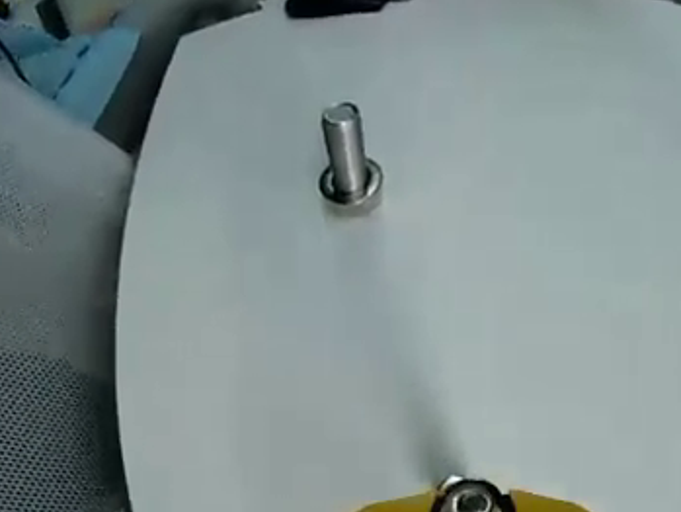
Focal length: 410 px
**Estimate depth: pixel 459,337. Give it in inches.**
7.6 inches

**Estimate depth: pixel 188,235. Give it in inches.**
10.2 inches

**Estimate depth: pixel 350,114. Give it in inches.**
7.5 inches

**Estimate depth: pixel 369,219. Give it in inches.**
9.4 inches

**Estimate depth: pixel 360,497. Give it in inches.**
6.4 inches

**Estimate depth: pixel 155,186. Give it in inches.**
11.5 inches

